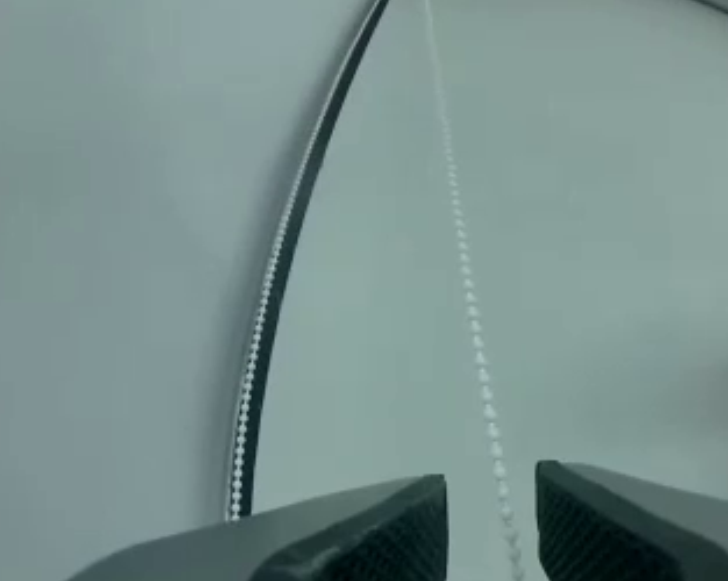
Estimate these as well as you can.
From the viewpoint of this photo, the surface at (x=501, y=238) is two hundred forty-three millimetres away.
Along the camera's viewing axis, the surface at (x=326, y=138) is three hundred twenty-five millimetres out.
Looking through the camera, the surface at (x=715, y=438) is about one hundred forty-five millimetres away.
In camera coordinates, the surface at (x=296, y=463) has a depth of one hundred ninety-nine millimetres.
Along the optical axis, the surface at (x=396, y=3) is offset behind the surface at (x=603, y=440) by two hundred ninety-seven millimetres.
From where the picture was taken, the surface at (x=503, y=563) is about one hundred fifty millimetres away.
